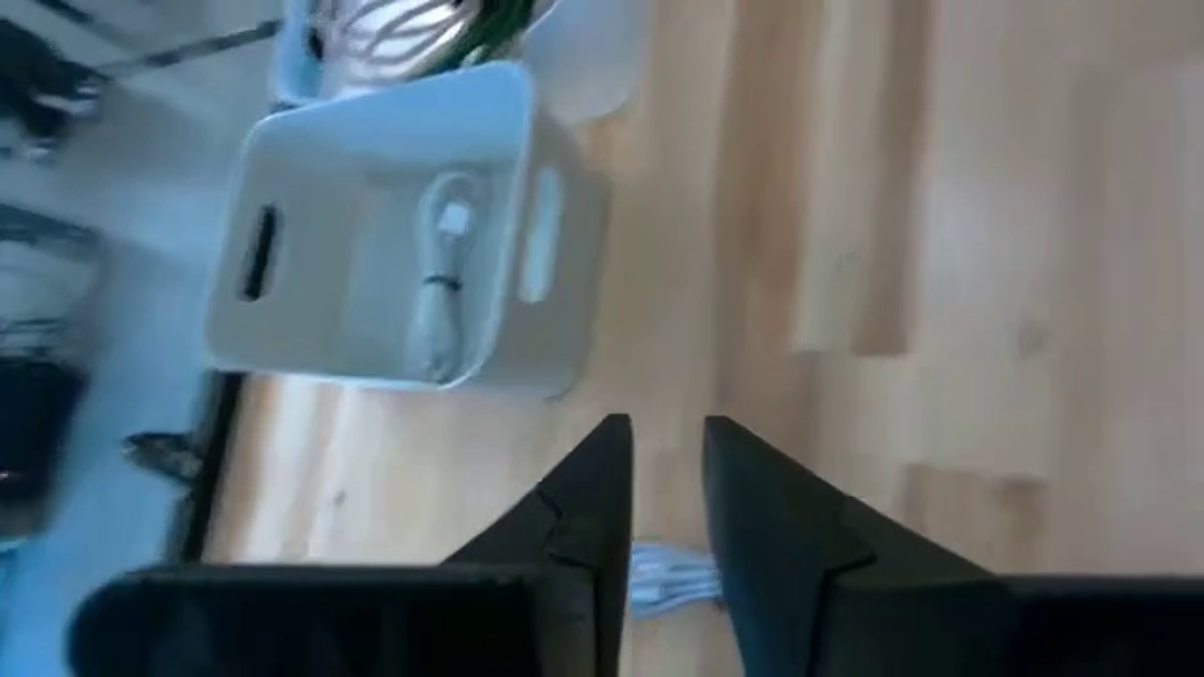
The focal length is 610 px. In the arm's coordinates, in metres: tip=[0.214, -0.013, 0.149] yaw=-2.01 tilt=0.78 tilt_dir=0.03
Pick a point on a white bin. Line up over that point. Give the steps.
White bin: at (345, 158)
Where the gripper would land: (790, 507)
Error right in the picture ≈ -0.228 m
Error up in the picture ≈ 0.201 m
Picture right, in the arm's axes = (cos(yaw), sin(yaw)) = (cos(-2.01), sin(-2.01)) = (-0.425, -0.905)
Picture up, in the arm's axes = (-sin(yaw), cos(yaw)) = (0.905, -0.425)
Move = error right · picture right + error up · picture up = -0.228 · (-0.425, -0.905) + 0.201 · (0.905, -0.425) = (0.279, 0.121) m
Goal = tip + move = (0.214, -0.013) + (0.279, 0.121) = (0.493, 0.108) m
Distance to move = √(0.279² + 0.121²) = 0.304 m
Lined up before the move (within 0.02 m)? 0.304 ≥ 0.02, so no
